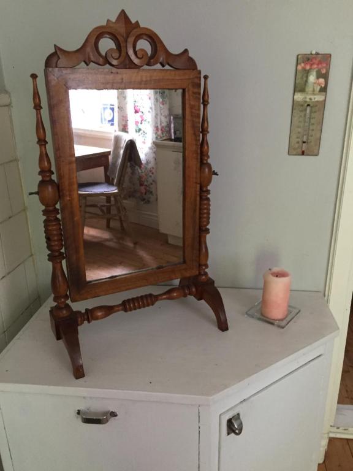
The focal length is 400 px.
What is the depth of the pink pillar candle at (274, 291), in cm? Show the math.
Edges: (278, 268), (273, 320)
Physical size ≈ 14.9 cm
Apparent size = √((278 - 273)² + (320 - 268)²) = 52 px
Depth = focal length × physical size / apparent size = 400 × 14.9 / 52 = 114.6 cm
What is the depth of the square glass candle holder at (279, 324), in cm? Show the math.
Edges: (245, 313), (300, 310)
Physical size ≈ 16.0 cm
Apparent size = √((300 - 245)² + (313 - 310)²) = 55 px
Depth = focal length × physical size / apparent size = 400 × 16.0 / 55 = 116.4 cm
